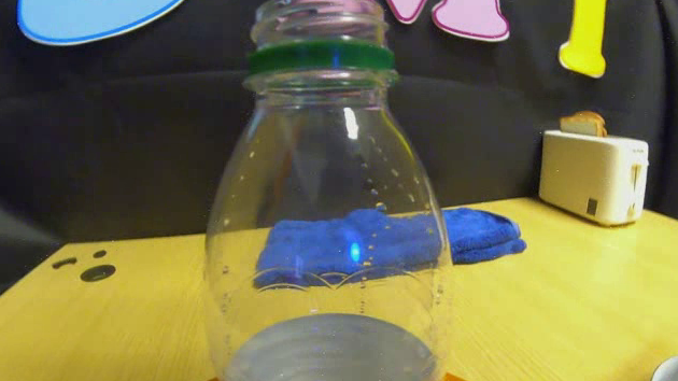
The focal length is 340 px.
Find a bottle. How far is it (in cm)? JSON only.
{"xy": [328, 248], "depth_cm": 7.2}
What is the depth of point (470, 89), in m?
0.49
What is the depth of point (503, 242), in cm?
40.5
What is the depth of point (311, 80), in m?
0.07
